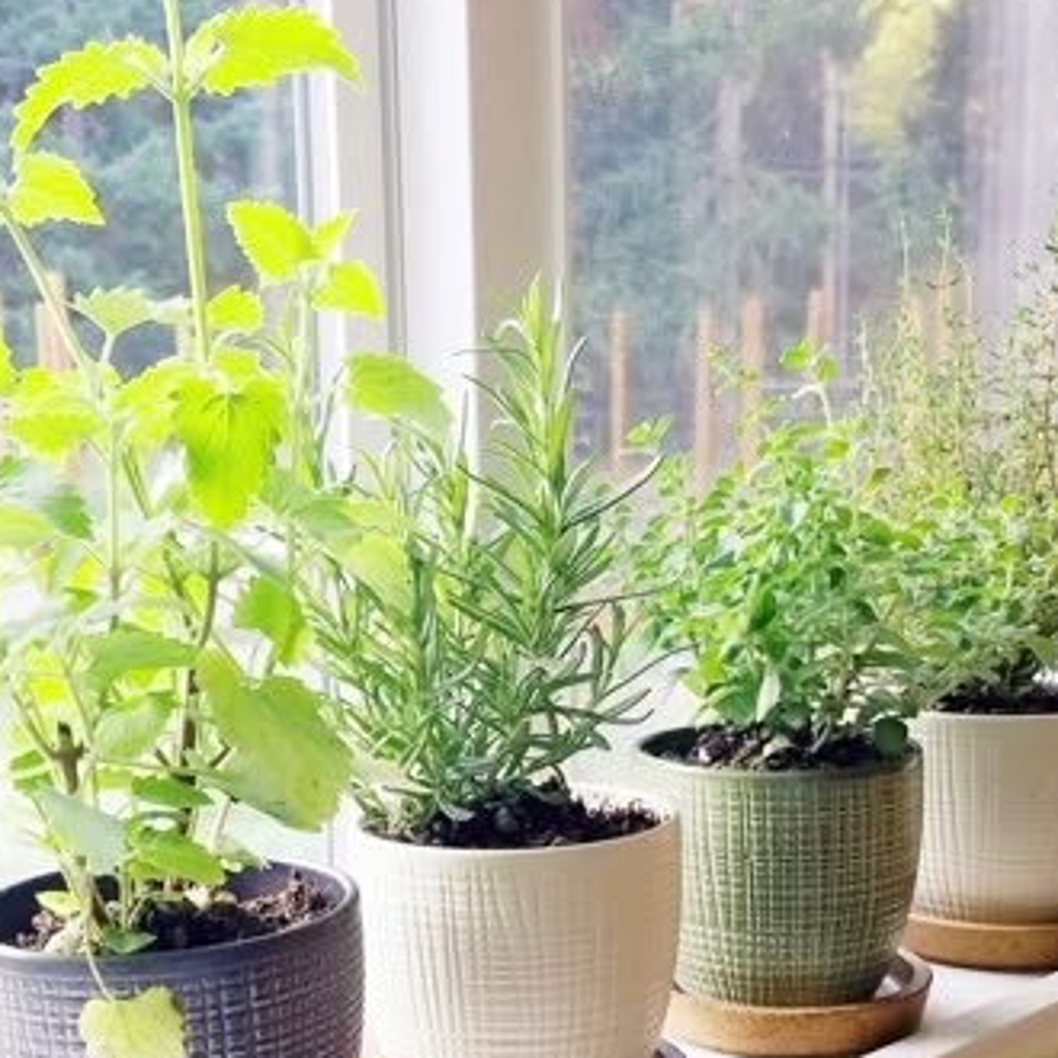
Input: Estimate how far from the lens the leafy green plant at (479, 597) is.
(A) 1.000 meters
(B) 0.503 meters
(C) 1.987 meters
Output: (A)
Input: Work out how far the potted plant at (495, 751) is from the camera's viewpoint.
(A) 2.156 meters
(B) 1.016 meters
Output: (B)
Input: From this vantage point, how far off is the green textured ceramic pot at (790, 876)?
(A) 4.520 meters
(B) 1.116 meters
(C) 2.245 meters
(D) 9.097 meters
Output: (B)
Input: How big is the leafy green plant at (479, 597) along its longest side?
(A) 0.098 meters
(B) 0.188 meters
(C) 0.051 meters
(D) 0.361 meters
Output: (B)
